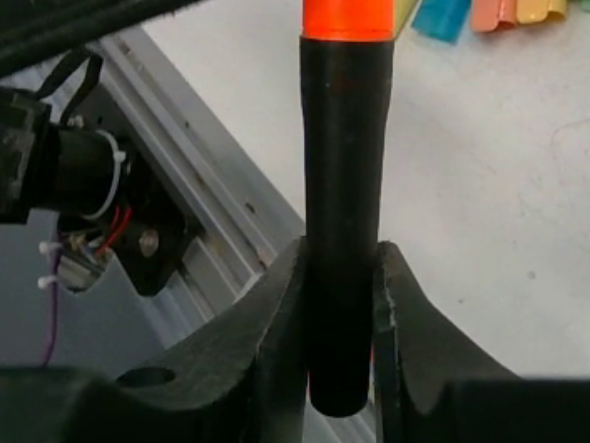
Q: Is the spot at (x=428, y=196) farther from the camera than the spot at (x=214, y=149)?
A: No.
Q: Is the gap between the camera and the spot at (x=241, y=213) smaller than 31 cm?
A: No.
Q: Determine whether the spot at (x=211, y=183) or the spot at (x=303, y=283) is closer to the camera.
A: The spot at (x=303, y=283).
Q: Find the distance between the spot at (x=107, y=30) and the camera.
A: 9.5 cm.
Q: Is the gap between the camera and the spot at (x=523, y=79) smaller than 54 cm?
A: Yes.
